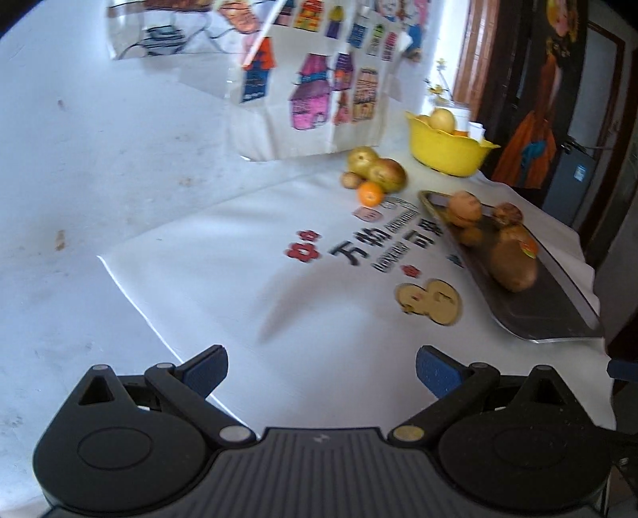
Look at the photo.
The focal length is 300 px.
Quick one: depth of the yellow bowl at (447, 153)?
52.2 centimeters
From this vantage point, how far off is the surface at (523, 366)?
20.1 centimeters
Estimate the camera's range to the surface at (472, 424).
5.8 centimeters
Say which is more distant from the camera: the surface at (121, 245) or the surface at (89, 155).
the surface at (121, 245)
Ranking the surface at (491, 185) and the surface at (412, 66) by distance from the camera, which comes out farther?
the surface at (491, 185)
Estimate depth: the surface at (197, 173).
28.8 centimeters
How far from the yellow bowl at (447, 153) is the surface at (523, 366)?
46.4 centimeters
If I drew a straight line from the surface at (89, 155) to the surface at (121, 245), how long would it be?
9.5 centimeters
